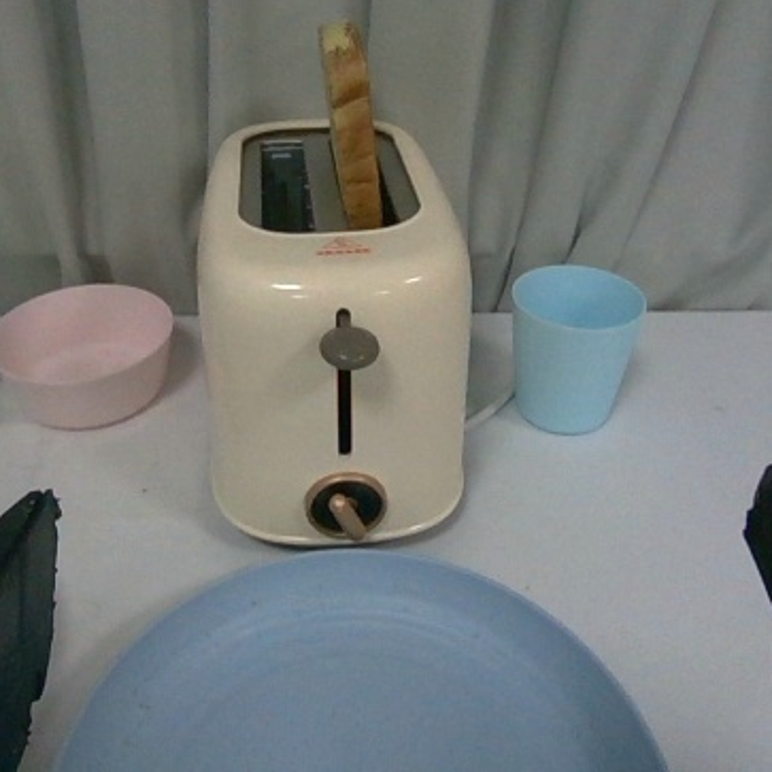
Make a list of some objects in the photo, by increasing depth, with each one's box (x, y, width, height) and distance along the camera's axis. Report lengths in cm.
cream toaster: [198, 119, 272, 425]; 33.4 cm
bread slice: [319, 21, 64, 209]; 38.7 cm
light blue cup: [513, 266, 134, 168]; 44.6 cm

